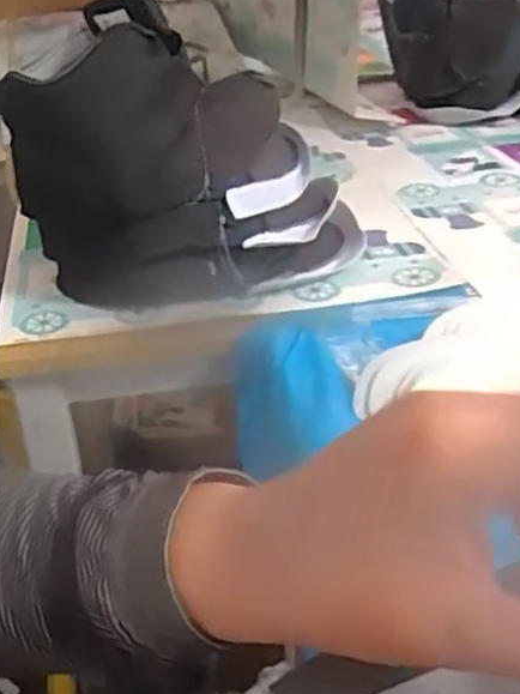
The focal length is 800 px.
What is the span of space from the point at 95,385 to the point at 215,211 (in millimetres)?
173

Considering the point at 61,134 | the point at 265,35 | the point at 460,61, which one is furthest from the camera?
the point at 265,35

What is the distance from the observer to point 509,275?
72.1 centimetres

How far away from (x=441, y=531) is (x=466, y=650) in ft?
0.111

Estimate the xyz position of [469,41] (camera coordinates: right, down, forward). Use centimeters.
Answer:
(25.9, -38.8, 106.6)

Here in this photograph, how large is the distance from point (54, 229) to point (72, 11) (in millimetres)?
771

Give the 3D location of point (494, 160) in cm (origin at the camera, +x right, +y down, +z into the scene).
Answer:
(26.0, -21.3, 95.6)

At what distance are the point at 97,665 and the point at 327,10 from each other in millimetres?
930

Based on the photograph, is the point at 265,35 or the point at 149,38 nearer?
the point at 149,38

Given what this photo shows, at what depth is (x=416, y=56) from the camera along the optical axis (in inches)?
44.12

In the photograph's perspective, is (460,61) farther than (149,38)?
Yes

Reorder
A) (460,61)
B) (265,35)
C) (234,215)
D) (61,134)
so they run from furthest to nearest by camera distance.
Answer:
(265,35)
(460,61)
(234,215)
(61,134)

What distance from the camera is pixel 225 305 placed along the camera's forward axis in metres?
0.669

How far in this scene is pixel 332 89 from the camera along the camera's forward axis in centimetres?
107.6

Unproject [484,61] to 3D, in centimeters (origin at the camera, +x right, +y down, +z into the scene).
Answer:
(27.6, -36.0, 106.1)

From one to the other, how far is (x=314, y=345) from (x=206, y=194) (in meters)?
0.154

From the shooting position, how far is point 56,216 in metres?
0.634

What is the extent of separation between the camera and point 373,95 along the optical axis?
47.95 inches

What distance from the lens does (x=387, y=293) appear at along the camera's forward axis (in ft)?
2.284

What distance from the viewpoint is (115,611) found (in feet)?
0.894

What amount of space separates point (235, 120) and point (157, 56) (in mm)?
94

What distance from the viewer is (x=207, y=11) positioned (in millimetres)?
1395
